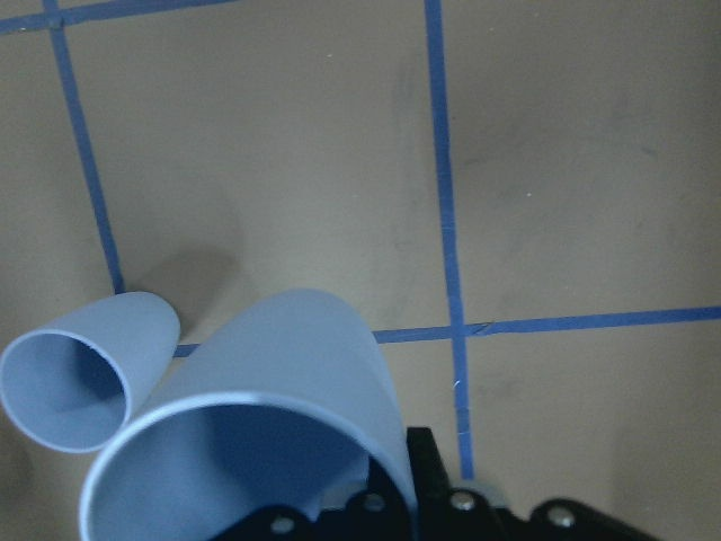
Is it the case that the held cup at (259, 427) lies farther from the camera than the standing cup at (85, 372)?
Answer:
no
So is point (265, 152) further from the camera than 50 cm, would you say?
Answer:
no
